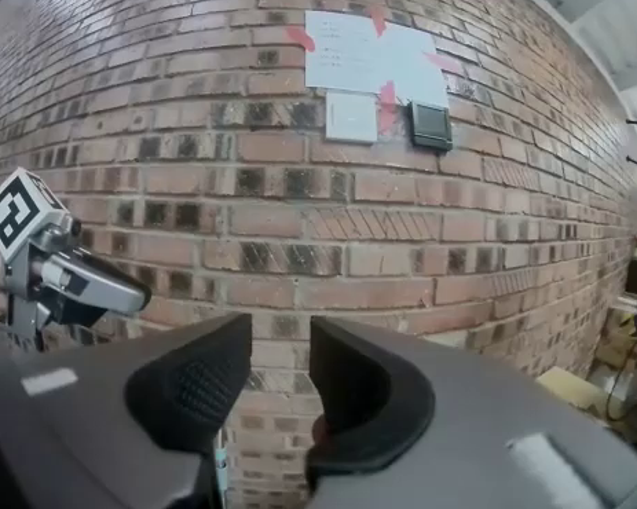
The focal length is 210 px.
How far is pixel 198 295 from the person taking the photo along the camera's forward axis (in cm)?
32.5

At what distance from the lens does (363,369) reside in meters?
0.077

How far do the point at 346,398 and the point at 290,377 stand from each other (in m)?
0.337

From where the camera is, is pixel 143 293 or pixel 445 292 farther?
pixel 445 292

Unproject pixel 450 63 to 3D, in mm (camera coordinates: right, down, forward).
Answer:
(328, -411, 325)

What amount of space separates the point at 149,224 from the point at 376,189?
0.405 m

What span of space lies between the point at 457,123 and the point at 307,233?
38.6 cm

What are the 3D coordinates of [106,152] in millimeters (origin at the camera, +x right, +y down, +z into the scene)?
(-419, -189, 250)

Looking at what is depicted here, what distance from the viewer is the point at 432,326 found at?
0.400 m

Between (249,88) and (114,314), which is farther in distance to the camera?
(114,314)

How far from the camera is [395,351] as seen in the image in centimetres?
7.8

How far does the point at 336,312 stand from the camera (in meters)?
0.366

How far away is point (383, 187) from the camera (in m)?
0.341

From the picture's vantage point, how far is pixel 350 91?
0.993 ft

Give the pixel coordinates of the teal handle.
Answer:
(224, 471)

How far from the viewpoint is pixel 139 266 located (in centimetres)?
30.0

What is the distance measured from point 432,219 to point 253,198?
0.320m

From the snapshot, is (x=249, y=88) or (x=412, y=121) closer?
(x=249, y=88)
